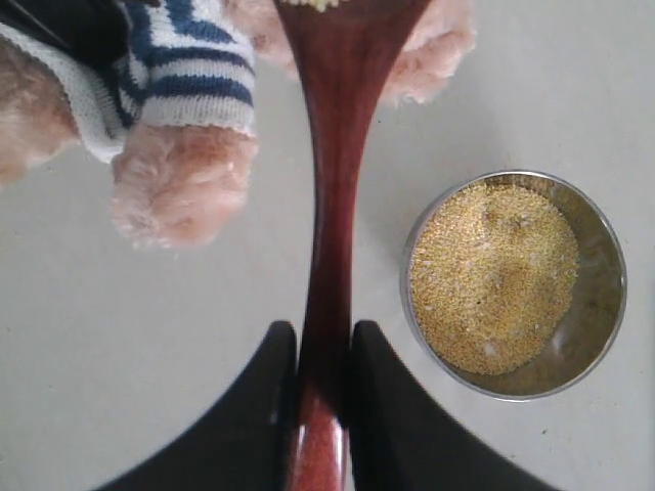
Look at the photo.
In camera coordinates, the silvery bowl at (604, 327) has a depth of 31.4 cm.
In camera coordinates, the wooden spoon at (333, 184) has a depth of 11.1 cm.
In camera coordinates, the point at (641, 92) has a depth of 39.0 cm.
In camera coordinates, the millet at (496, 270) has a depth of 33.2 cm.
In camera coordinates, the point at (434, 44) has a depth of 21.3 cm.
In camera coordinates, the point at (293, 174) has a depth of 35.5 cm.
